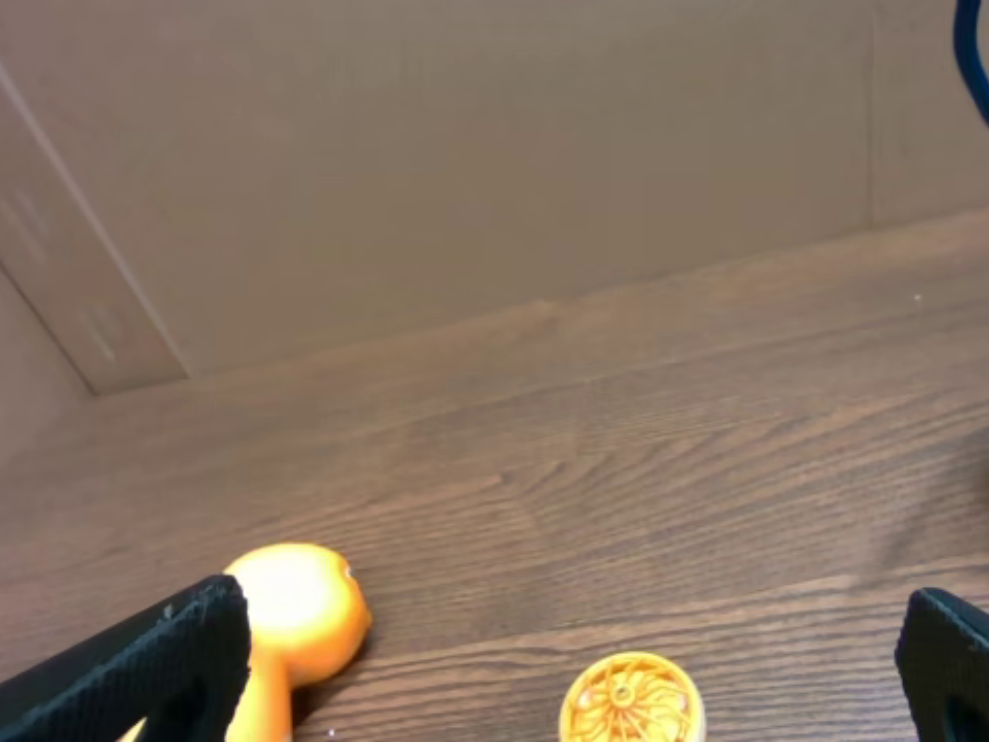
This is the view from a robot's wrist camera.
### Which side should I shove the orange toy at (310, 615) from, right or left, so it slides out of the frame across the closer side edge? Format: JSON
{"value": "right"}

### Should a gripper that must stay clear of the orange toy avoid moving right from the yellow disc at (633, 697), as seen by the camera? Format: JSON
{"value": "no"}

